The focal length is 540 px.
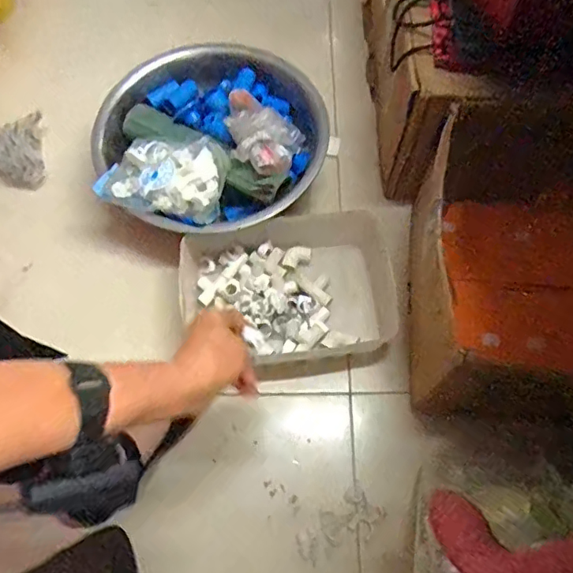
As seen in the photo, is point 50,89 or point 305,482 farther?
point 50,89

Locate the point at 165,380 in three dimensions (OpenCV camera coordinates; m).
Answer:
(-0.089, 0.069, 0.397)

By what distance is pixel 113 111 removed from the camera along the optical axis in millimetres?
841

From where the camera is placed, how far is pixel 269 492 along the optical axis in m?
0.712

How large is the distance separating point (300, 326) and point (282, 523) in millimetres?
261

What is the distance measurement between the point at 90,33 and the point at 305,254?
36.47 inches

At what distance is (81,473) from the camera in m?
0.344

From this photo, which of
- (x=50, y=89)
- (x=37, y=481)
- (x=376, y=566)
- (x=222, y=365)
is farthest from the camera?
(x=50, y=89)

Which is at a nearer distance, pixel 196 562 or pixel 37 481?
pixel 37 481

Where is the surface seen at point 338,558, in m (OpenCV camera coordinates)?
(0.066, 0.342, 0.678)

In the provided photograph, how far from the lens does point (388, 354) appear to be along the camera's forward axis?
77.7 cm

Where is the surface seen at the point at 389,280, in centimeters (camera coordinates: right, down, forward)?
(15.5, -0.9, 81.4)

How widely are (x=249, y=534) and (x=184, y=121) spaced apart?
1.991 feet

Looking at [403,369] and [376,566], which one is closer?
[376,566]

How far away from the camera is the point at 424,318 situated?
2.510ft

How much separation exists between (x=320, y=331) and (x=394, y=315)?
0.120 meters

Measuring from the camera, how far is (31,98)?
49.34 inches

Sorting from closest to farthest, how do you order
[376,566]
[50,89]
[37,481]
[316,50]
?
1. [37,481]
2. [376,566]
3. [316,50]
4. [50,89]

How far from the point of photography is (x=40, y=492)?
327 millimetres

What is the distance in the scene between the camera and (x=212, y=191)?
757mm

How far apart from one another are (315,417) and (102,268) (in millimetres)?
401

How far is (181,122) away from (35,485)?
2.109 ft

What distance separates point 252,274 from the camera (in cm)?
80.2
